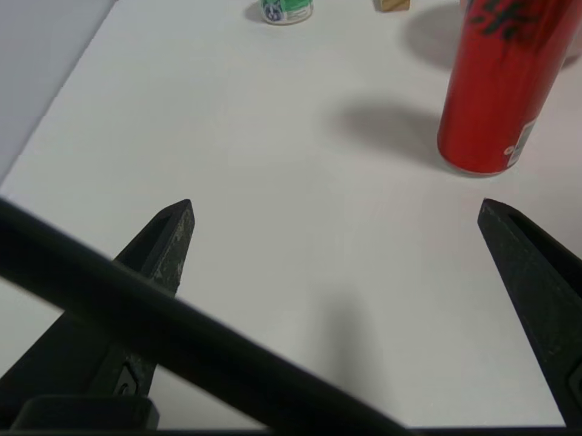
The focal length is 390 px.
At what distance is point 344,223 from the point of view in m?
0.249

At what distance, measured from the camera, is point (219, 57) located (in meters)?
0.409

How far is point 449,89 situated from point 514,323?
14.4cm

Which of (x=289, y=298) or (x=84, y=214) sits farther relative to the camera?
(x=84, y=214)

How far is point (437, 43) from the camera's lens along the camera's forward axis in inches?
14.70

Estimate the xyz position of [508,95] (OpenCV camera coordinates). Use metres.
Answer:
(0.121, -0.068, 0.212)

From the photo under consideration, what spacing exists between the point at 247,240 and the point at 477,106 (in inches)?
6.35

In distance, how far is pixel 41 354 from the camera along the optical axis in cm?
6.8

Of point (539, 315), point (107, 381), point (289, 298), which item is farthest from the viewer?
point (289, 298)

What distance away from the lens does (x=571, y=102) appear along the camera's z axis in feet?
0.964

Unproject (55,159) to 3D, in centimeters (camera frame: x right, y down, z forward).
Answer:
(-19.9, -4.9, 33.5)

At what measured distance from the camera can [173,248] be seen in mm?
103

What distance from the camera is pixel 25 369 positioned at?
2.57 inches

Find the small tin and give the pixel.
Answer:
(285, 9)

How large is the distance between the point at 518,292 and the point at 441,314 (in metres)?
0.108

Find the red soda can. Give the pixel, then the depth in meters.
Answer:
(493, 90), 0.213 meters

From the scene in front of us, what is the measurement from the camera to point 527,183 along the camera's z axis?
249 mm

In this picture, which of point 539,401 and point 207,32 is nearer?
point 539,401

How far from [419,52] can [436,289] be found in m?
0.254
